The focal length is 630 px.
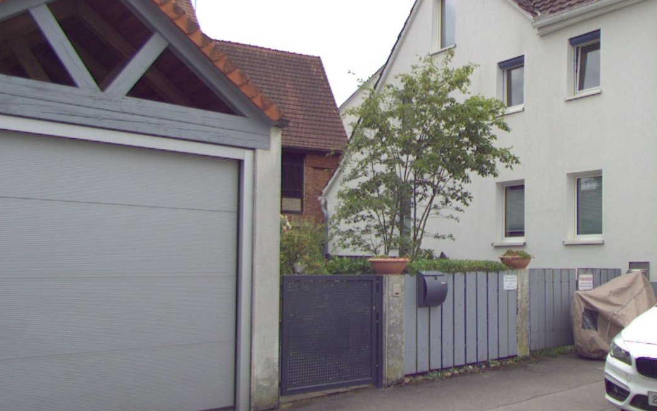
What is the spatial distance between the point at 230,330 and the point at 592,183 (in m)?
7.77

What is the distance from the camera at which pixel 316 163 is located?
1197 inches

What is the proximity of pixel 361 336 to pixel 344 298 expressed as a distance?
1.55 feet

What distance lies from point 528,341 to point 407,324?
2316 millimetres

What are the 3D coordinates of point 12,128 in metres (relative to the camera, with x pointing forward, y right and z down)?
(5.31, -2.43, -0.57)

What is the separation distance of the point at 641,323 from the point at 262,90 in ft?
13.8

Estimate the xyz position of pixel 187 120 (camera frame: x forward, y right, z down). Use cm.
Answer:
(602, -125, -74)

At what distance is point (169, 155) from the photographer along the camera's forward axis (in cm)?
606

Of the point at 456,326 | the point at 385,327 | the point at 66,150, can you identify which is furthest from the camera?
the point at 456,326

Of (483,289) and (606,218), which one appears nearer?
(483,289)

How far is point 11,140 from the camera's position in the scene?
5.36 meters

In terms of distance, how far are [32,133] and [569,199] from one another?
355 inches

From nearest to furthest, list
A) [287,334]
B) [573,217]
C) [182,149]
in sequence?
1. [182,149]
2. [287,334]
3. [573,217]

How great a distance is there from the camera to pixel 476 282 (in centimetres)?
802

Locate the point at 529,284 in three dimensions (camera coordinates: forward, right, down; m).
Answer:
(8.64, 2.87, 1.08)

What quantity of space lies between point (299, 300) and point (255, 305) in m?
0.57

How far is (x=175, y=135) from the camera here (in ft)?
19.6

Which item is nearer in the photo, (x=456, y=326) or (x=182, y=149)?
(x=182, y=149)

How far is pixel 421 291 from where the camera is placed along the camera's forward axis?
7.43m

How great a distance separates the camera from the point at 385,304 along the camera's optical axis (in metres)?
7.14

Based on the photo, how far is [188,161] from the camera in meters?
6.17

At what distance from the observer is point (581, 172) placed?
11.2 meters
